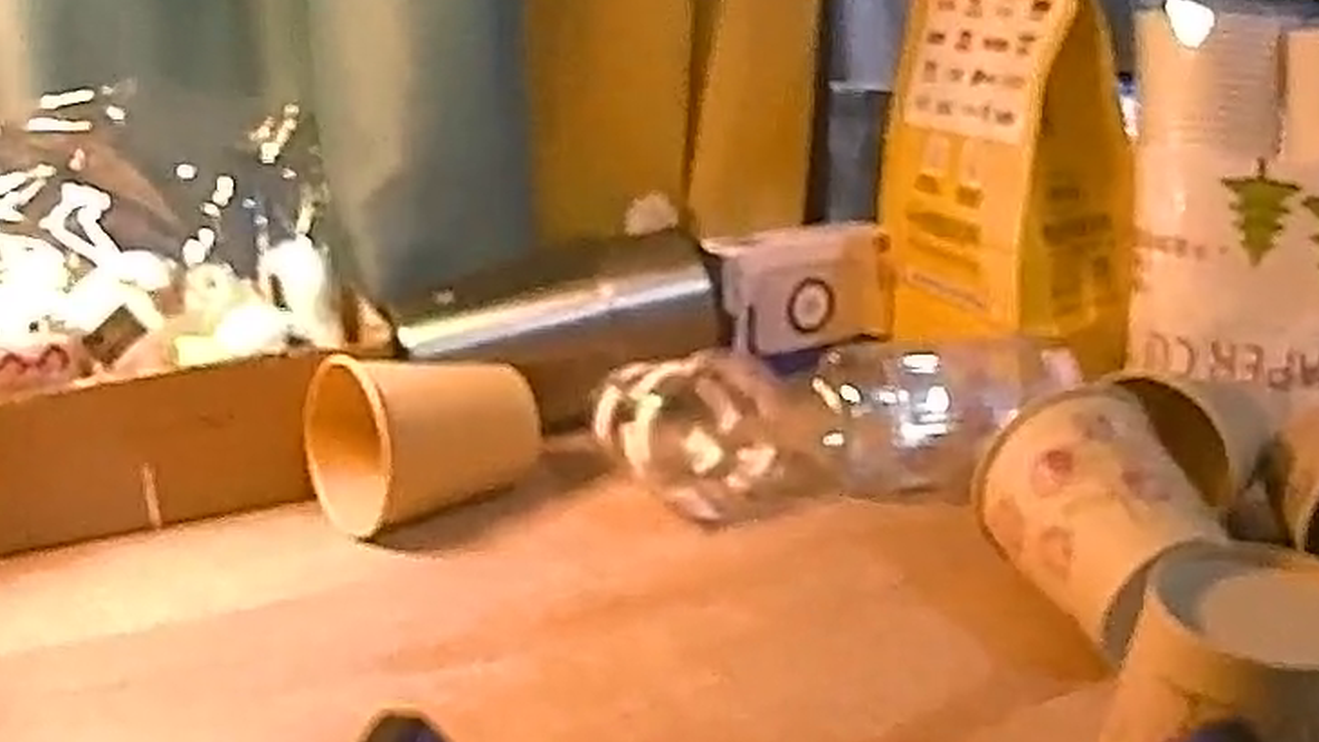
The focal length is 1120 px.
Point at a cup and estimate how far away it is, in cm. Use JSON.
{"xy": [404, 442], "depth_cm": 38.7}
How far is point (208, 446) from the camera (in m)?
0.401
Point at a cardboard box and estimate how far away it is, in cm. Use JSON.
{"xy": [102, 458], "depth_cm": 37.3}
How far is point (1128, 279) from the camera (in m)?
0.554
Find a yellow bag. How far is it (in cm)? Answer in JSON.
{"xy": [1006, 156], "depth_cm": 51.6}
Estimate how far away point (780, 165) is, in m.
0.602
